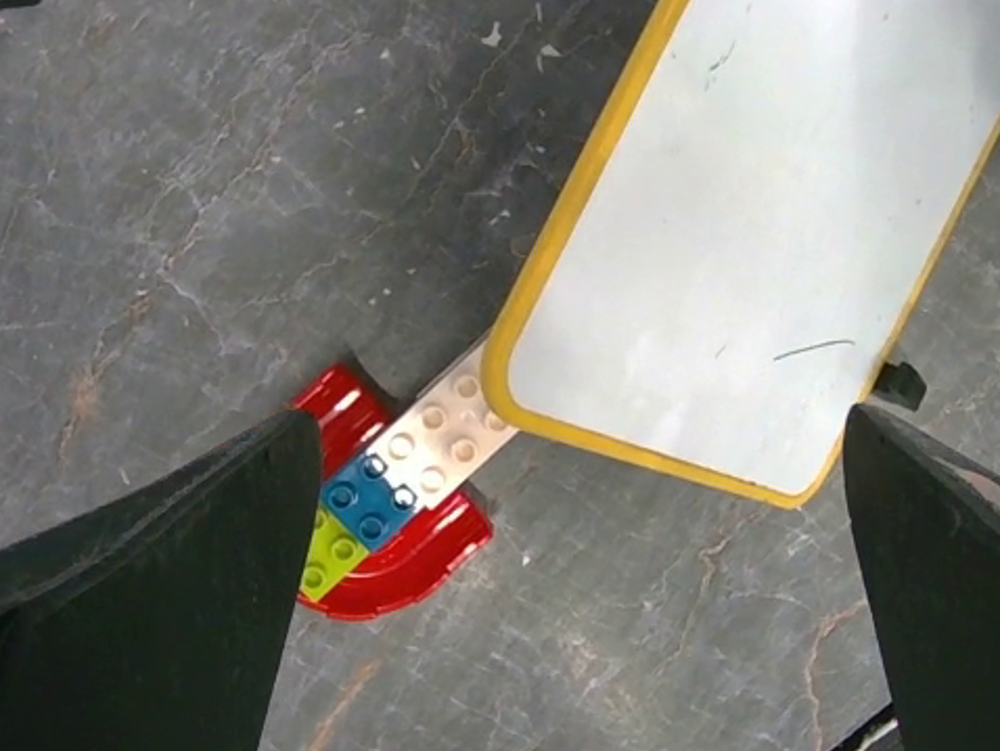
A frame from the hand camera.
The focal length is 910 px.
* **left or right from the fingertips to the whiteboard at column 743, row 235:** right
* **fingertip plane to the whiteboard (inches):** 4.7
